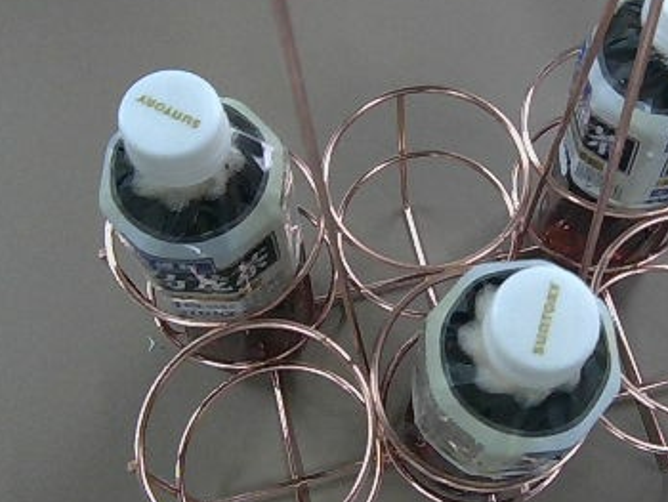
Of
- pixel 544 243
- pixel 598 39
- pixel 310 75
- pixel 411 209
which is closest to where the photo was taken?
pixel 598 39

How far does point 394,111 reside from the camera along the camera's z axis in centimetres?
51.3

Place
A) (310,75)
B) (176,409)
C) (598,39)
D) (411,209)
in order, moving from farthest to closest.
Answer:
(310,75) > (411,209) > (176,409) > (598,39)

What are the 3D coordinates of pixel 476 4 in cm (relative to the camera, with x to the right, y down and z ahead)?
(8.7, -15.1, 53.7)

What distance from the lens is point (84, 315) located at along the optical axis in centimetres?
47.7

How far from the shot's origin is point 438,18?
0.535 m

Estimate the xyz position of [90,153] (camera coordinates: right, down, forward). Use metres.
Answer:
(-0.135, -0.054, 0.518)

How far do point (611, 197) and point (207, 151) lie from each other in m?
0.173

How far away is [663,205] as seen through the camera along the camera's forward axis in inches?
13.99

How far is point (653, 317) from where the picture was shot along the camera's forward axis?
44.8 cm

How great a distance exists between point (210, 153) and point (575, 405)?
0.432 ft

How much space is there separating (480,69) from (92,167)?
0.227m

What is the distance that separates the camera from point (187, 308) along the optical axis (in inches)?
13.51

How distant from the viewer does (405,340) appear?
456 millimetres

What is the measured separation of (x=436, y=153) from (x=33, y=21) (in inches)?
10.14

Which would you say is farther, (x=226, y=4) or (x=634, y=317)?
(x=226, y=4)

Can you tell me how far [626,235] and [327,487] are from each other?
7.29 inches

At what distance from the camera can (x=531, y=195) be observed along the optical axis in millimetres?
373

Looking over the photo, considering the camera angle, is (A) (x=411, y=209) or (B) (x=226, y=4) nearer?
(A) (x=411, y=209)

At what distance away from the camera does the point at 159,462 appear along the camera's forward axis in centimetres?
44.3

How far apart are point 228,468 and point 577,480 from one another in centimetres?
16.9

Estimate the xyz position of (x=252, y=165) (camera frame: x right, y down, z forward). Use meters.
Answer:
(-0.026, -0.028, 0.295)

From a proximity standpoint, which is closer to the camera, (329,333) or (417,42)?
(329,333)
